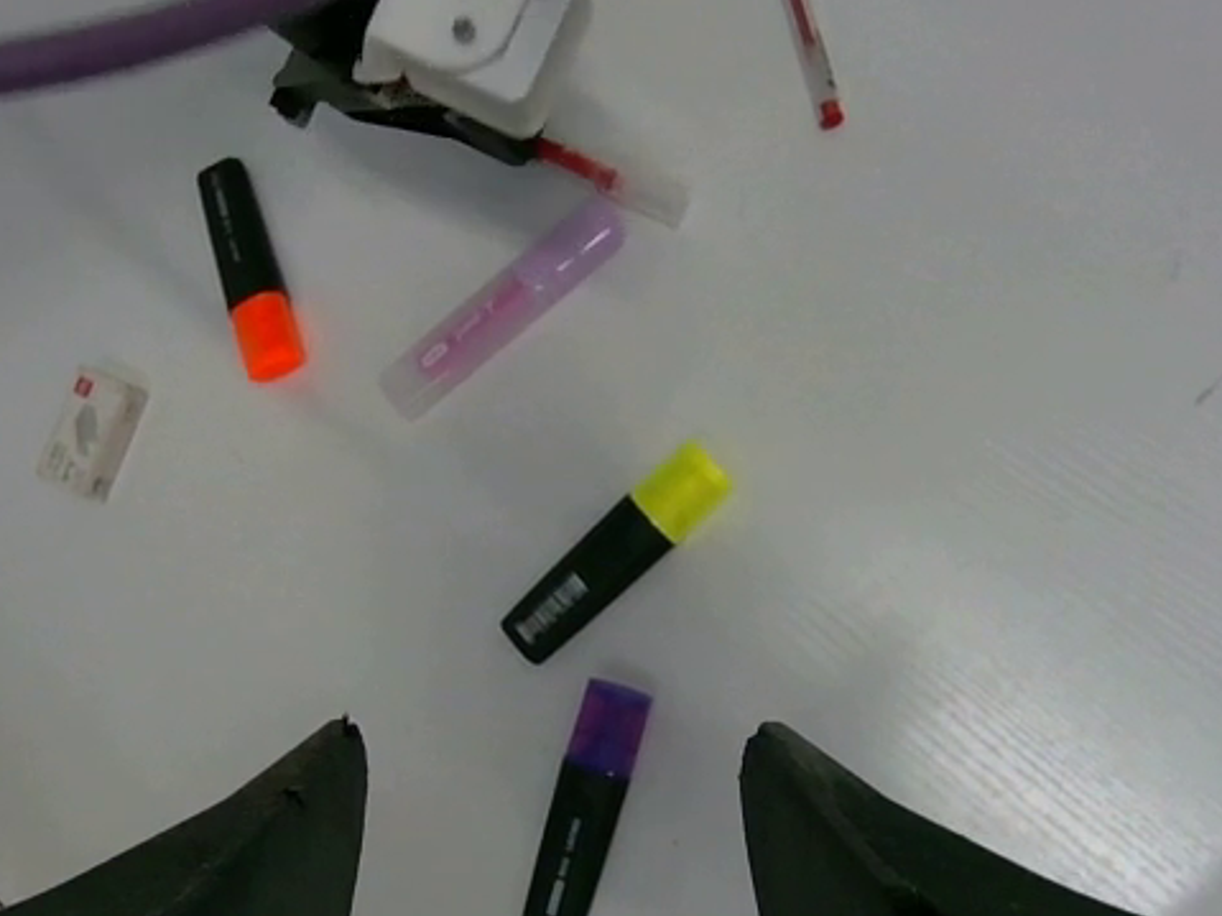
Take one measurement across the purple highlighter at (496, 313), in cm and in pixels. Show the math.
Actual size ≈ 12.1 cm
Opposite edges: (391, 402), (618, 212)
Size in pixels = √((618 - 391)² + (402 - 212)²) = 296 px
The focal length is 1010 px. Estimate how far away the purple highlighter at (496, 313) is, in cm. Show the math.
Distance from the camera = focal length × actual size / size in pixels = 1010 × 12.1 / 296 = 41.3 cm
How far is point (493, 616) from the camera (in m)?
0.409
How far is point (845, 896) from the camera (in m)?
0.096
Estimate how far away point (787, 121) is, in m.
0.391
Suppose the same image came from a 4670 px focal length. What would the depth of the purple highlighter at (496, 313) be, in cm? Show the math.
Distance from the camera = focal length × actual size / size in pixels = 4670 × 12.1 / 296 = 190.9 cm
